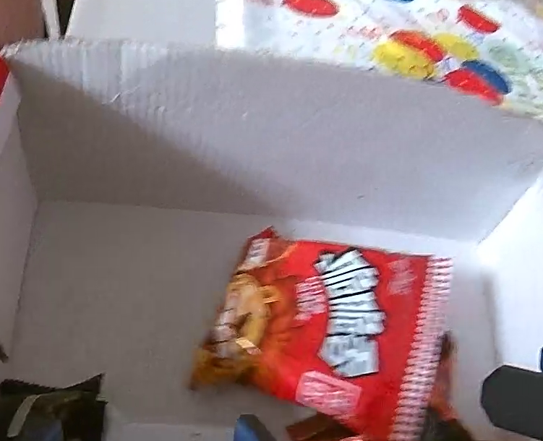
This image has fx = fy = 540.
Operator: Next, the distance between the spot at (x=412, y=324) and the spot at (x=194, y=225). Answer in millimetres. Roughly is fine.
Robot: 128 mm
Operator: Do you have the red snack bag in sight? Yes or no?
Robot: yes
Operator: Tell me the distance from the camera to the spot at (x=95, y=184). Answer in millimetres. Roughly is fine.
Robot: 275 mm
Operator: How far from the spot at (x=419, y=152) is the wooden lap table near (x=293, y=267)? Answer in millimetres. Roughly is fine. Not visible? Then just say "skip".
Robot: skip
